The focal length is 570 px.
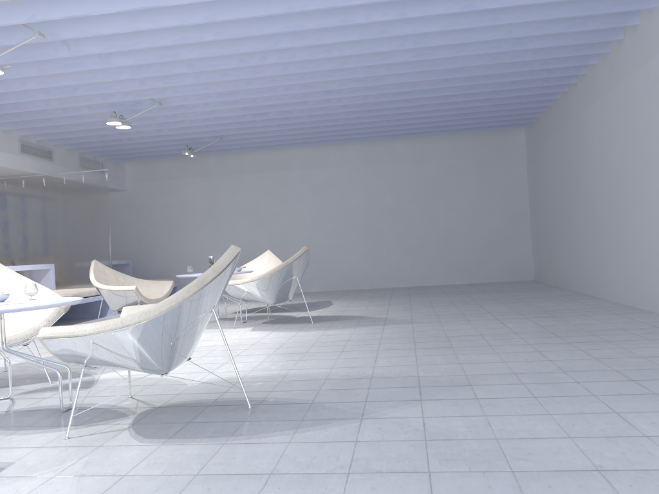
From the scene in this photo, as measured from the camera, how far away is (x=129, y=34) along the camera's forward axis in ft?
15.3

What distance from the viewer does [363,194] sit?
9.79m

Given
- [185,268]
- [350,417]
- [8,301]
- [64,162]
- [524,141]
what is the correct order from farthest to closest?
1. [185,268]
2. [524,141]
3. [64,162]
4. [8,301]
5. [350,417]

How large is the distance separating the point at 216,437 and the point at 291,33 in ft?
12.0

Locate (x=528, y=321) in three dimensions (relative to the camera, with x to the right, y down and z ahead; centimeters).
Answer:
(167, 63, 479)

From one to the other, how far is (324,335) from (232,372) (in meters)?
1.38

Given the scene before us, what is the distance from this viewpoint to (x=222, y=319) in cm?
642

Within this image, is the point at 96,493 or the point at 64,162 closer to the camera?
the point at 96,493

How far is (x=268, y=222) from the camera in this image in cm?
1000

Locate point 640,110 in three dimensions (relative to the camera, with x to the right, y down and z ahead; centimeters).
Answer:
(268, -118, 492)

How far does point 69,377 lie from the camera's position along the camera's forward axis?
2.84 m

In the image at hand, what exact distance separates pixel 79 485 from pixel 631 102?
5225 millimetres

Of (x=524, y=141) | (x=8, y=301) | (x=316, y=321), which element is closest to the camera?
(x=8, y=301)

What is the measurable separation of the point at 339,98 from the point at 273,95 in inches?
37.5

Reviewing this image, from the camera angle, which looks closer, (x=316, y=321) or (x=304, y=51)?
(x=304, y=51)

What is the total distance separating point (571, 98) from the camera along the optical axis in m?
6.84

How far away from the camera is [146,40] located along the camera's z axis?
4.66 m

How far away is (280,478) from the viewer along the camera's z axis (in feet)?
5.88

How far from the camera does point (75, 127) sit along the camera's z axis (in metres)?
7.36

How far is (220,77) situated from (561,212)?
472cm

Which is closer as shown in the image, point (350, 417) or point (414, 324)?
point (350, 417)

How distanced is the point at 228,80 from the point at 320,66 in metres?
1.08

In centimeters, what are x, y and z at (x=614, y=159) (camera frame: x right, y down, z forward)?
(279, -85, 559)
